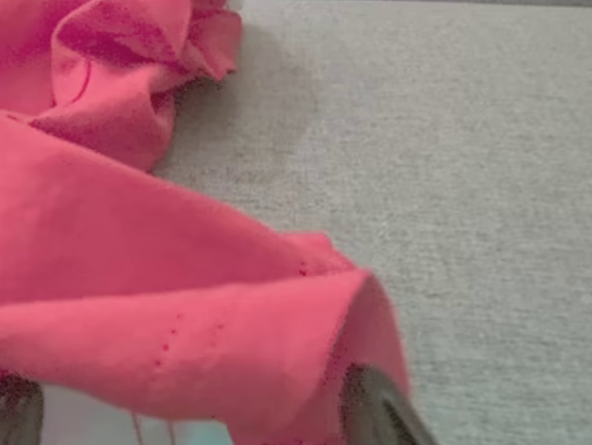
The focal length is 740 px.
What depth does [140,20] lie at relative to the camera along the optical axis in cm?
19.2

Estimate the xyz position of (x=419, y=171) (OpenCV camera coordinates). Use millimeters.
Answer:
(33, -13, 214)

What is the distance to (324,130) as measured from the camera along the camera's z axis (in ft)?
0.74

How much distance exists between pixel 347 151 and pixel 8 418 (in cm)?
14.3

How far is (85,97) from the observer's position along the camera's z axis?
7.00 inches

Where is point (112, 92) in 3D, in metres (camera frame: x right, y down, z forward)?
(-0.044, -0.031, 0.178)

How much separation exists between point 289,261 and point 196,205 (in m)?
0.02

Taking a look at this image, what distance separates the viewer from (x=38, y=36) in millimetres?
199

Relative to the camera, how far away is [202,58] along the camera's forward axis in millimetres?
206

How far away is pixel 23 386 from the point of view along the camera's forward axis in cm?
10.1

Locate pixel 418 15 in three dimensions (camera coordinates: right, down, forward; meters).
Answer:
(0.042, -0.072, 0.287)

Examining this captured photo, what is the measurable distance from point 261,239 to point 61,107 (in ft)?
0.21

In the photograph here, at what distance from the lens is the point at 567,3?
47.5 centimetres

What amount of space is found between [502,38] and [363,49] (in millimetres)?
50

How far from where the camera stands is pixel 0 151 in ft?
0.45

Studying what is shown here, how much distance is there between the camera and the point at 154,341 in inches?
4.09
